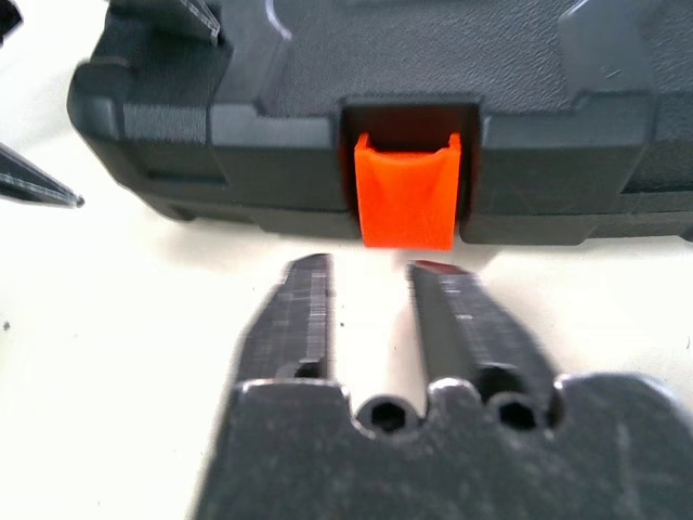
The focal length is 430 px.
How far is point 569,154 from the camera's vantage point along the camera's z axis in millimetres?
104

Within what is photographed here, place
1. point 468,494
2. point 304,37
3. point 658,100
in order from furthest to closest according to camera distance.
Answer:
point 304,37 → point 658,100 → point 468,494

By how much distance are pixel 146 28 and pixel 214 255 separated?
8.3cm

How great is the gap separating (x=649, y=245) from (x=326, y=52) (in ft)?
0.391

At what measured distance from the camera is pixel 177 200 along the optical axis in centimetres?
15.3

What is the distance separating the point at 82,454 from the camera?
5.50 inches

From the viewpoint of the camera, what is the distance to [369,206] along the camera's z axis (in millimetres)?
125

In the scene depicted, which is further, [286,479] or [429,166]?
[429,166]

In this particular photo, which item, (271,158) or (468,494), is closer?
(468,494)

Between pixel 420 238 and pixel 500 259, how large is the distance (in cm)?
3.4

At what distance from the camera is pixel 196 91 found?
13.0 cm

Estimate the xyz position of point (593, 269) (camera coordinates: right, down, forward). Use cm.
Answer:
(8.2, 0.3, 13.7)

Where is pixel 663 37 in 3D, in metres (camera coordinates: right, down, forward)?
(0.082, -0.057, 0.108)

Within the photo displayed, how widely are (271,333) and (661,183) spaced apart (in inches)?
4.35

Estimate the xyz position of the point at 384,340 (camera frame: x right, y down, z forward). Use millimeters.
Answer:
(14, 27, 139)

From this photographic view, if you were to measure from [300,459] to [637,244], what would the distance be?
0.445 feet

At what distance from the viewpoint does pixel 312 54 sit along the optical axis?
128mm

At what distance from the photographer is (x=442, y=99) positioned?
0.357ft

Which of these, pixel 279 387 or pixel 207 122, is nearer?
pixel 279 387

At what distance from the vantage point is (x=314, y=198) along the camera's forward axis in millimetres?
135

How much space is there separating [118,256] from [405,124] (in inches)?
5.19

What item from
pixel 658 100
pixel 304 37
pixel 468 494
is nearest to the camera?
pixel 468 494

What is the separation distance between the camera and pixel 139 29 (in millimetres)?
147
